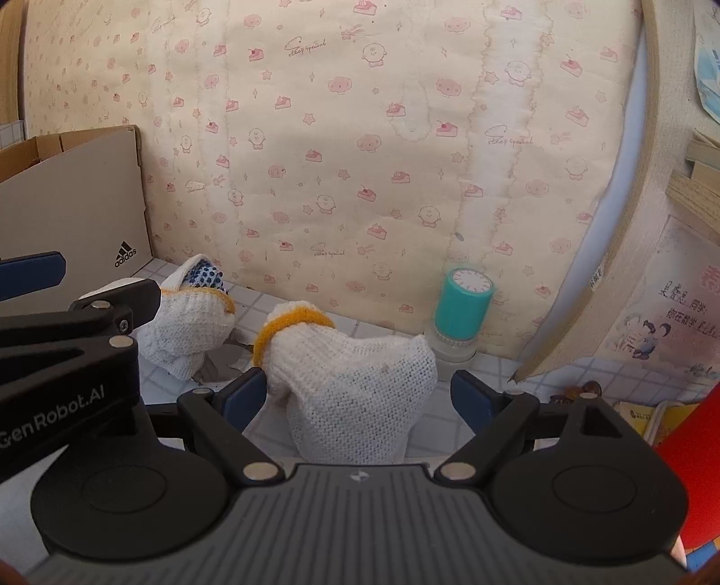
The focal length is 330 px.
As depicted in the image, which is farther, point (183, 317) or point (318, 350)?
point (183, 317)

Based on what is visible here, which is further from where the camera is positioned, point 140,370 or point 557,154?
point 140,370

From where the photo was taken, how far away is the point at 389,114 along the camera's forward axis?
0.474 ft

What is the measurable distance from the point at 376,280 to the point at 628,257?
14.7 centimetres

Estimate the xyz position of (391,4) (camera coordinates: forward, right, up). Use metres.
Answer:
(0.111, 0.014, 0.132)

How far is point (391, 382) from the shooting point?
0.335 ft

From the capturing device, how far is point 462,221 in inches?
6.59

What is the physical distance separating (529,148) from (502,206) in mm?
33

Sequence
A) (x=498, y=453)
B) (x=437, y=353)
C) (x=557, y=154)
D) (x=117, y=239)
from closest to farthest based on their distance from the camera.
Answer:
(x=498, y=453) < (x=557, y=154) < (x=437, y=353) < (x=117, y=239)

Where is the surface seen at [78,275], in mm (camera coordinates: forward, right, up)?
(174, -200, 13)

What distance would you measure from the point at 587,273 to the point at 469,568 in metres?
0.17

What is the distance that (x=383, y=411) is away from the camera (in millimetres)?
98

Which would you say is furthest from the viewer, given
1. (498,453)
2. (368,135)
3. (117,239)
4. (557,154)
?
(117,239)

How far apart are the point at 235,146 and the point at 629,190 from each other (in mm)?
217

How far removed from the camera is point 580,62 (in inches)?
3.86

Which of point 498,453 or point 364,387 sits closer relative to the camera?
point 498,453

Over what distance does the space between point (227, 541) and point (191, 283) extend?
15.5cm

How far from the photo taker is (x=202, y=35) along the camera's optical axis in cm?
13.6

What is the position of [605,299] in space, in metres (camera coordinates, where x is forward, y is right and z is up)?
(0.141, 0.127, -0.004)

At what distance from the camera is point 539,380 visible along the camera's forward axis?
182mm

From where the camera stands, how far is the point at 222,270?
242 millimetres

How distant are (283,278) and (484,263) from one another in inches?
5.30

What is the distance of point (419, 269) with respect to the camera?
194 mm
